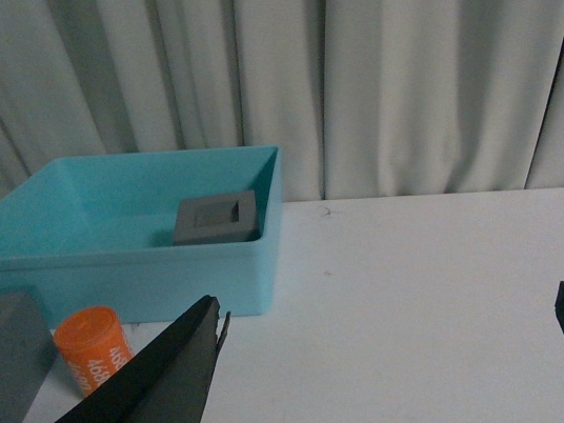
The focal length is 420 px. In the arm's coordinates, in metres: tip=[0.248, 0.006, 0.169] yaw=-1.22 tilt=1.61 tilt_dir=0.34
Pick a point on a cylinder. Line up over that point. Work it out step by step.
Cylinder: pixel (92, 346)
Going straight down, the gripper lands: below the picture
Error right in the picture ≈ -0.205 m
Error up in the picture ≈ 0.158 m
Picture right, in the arm's axes = (cos(yaw), sin(yaw)) = (cos(-1.22), sin(-1.22)) = (0.344, -0.939)
Picture up, in the arm's axes = (-sin(yaw), cos(yaw)) = (0.939, 0.344)
Move = error right × picture right + error up × picture up = -0.205 × (0.344, -0.939) + 0.158 × (0.939, 0.344) = (0.078, 0.247) m
Goal = tip + move = (0.248, 0.006) + (0.078, 0.247) = (0.326, 0.253) m
Distance to move = √(0.078² + 0.247²) = 0.259 m
Lined up already (within 0.02 m)? 0.259 ≥ 0.02, so no
